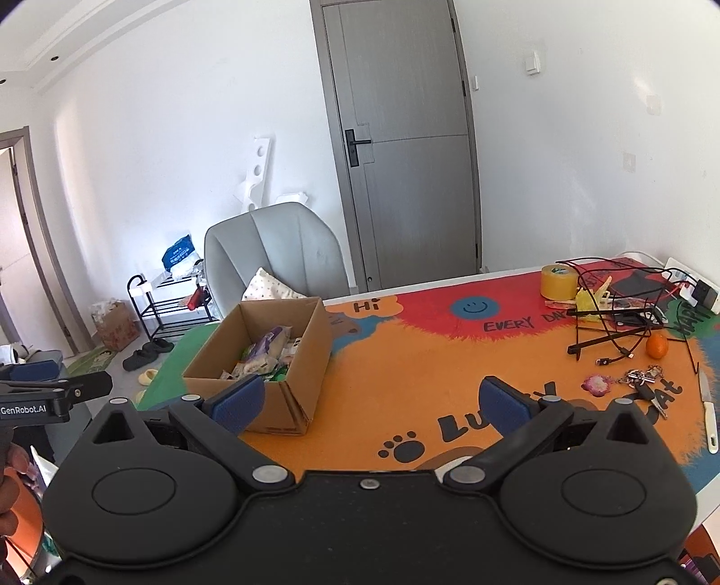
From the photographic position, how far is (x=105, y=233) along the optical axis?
188.7 centimetres

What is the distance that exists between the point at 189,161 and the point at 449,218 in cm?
168.0

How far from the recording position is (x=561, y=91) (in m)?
0.850

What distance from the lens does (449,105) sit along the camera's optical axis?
1718 millimetres

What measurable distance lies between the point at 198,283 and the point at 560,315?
6.320 ft

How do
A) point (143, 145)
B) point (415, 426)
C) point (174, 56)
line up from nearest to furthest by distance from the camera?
1. point (415, 426)
2. point (174, 56)
3. point (143, 145)

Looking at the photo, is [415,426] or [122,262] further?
[122,262]

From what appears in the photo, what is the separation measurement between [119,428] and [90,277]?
2954 mm

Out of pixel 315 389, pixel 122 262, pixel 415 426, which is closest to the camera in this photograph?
pixel 415 426

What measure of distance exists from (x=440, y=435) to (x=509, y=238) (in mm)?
1497

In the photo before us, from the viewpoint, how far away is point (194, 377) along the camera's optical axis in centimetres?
39.0

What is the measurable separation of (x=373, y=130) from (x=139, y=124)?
1.546 metres

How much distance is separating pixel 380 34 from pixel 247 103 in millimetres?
876

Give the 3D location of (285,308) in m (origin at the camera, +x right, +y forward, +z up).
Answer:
(-0.135, 0.524, -0.019)

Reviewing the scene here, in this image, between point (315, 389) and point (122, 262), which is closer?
point (315, 389)

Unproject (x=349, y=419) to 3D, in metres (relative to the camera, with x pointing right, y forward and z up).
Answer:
(-0.027, 0.408, -0.157)

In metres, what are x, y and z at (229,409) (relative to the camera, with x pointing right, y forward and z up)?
(-0.049, 0.104, -0.039)

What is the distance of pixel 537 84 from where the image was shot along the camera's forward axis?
38.73 inches

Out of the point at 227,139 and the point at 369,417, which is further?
the point at 227,139

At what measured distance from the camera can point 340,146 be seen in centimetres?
180.1

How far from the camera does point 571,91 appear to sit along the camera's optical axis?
798mm

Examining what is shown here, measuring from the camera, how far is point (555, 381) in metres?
0.399

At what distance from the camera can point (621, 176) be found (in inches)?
27.71
